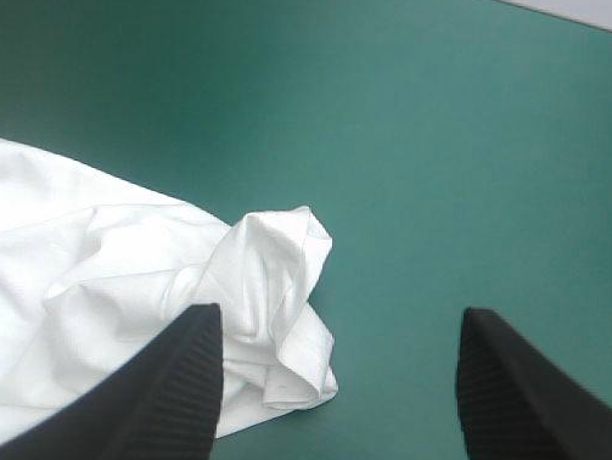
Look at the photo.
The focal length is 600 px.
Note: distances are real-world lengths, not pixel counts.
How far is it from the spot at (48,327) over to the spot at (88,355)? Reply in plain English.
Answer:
About 0.03 m, straight-line.
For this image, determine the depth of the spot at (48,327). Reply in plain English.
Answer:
Depth: 0.37 m.
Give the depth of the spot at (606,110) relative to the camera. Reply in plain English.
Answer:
Around 0.46 m.
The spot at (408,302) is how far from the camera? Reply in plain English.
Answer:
The spot at (408,302) sits about 0.40 m away.
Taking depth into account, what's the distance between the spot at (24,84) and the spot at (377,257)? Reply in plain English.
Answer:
About 0.28 m apart.
